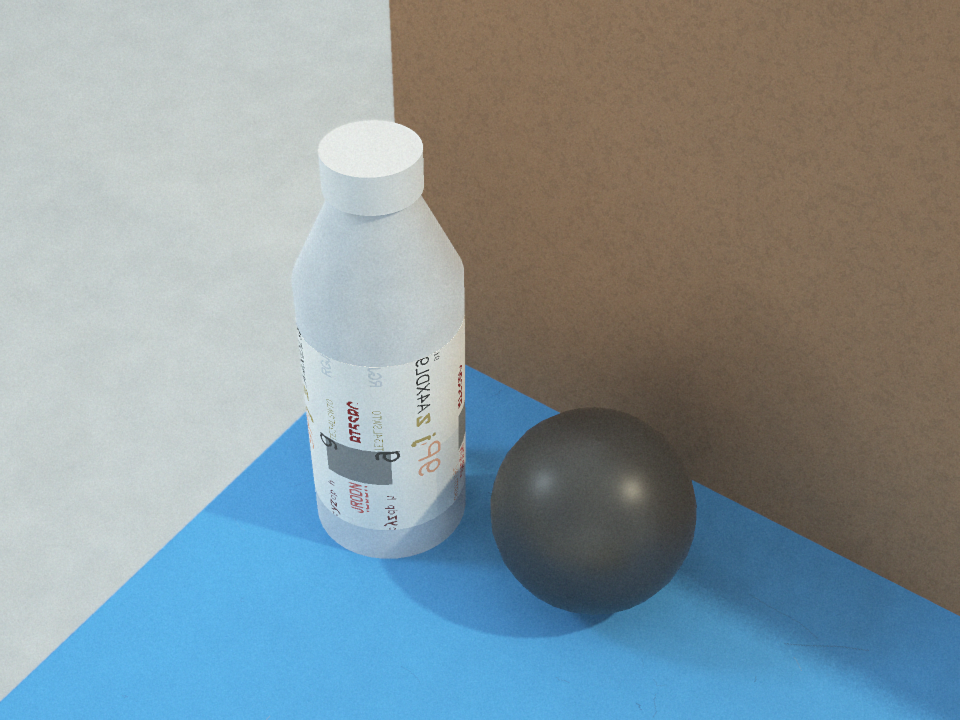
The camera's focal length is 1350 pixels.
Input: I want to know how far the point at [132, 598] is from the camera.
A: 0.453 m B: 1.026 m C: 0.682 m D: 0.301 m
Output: A: 0.453 m
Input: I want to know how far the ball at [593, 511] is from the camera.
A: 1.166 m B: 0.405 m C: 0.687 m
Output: B: 0.405 m
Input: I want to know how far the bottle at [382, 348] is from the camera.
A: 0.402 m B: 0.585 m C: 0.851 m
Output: A: 0.402 m
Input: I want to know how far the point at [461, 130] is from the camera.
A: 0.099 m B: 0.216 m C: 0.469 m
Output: C: 0.469 m
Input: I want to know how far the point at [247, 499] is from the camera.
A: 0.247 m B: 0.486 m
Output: B: 0.486 m
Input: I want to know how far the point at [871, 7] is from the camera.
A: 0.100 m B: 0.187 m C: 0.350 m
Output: C: 0.350 m
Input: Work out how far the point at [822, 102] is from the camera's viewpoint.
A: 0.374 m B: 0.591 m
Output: A: 0.374 m
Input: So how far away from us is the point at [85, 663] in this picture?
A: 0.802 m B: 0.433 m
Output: B: 0.433 m
